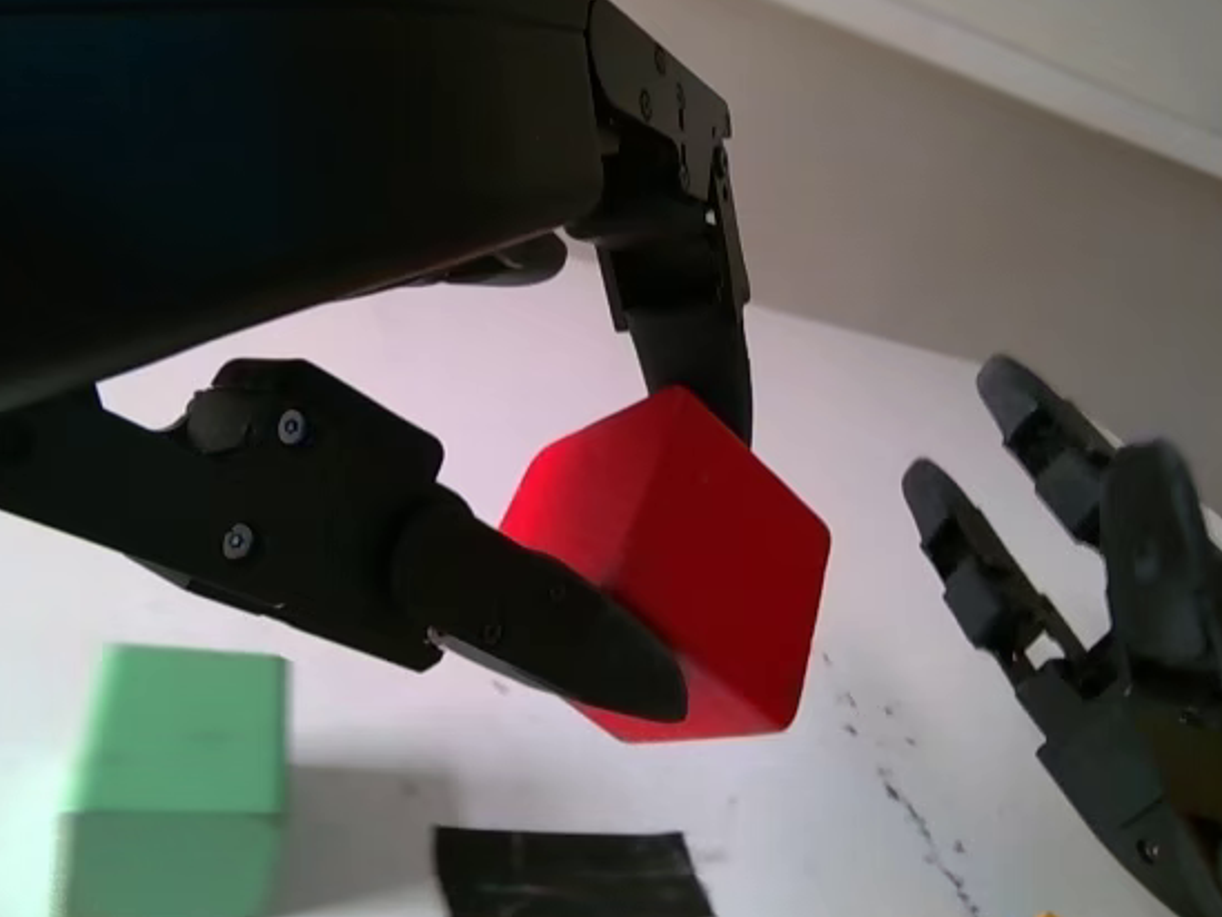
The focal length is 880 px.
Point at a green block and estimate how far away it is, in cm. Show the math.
Pixel: (172, 777)
Opposite edges: (71, 784), (286, 799)
Size in the image = sqrt((286 - 71)^2 + (799 - 784)^2) = 216 px
True size ≈ 4.3 cm
Distance = focal length * true size / size in the image = 880 * 4.3 / 216 = 17.5 cm
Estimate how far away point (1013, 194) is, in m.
0.651
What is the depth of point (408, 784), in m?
0.246
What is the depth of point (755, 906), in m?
0.264
